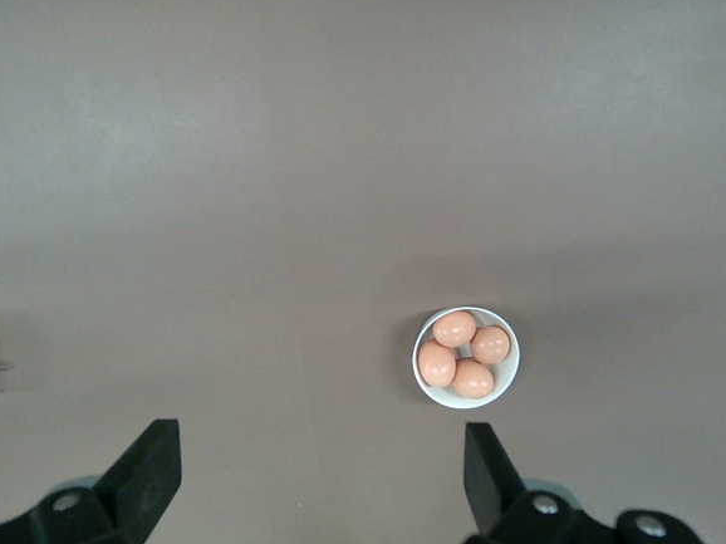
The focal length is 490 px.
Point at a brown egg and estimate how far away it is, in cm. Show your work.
Pixel: (435, 359)
Edge pixels: (436, 342), (436, 386)
Span in pixels = 386 - 342 = 44 px
Physical span ≈ 4.8 cm
Depth = focal length * physical span / span in pixels = 490 * 4.8 / 44 = 53.5 cm
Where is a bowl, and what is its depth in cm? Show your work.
Pixel: (504, 372)
Edge pixels: (412, 358), (519, 358)
Span in pixels = 519 - 412 = 107 px
Physical span ≈ 11.8 cm
Depth = focal length * physical span / span in pixels = 490 * 11.8 / 107 = 54.0 cm
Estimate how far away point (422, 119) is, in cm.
53.8
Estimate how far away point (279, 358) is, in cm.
58.0
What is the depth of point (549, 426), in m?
0.60
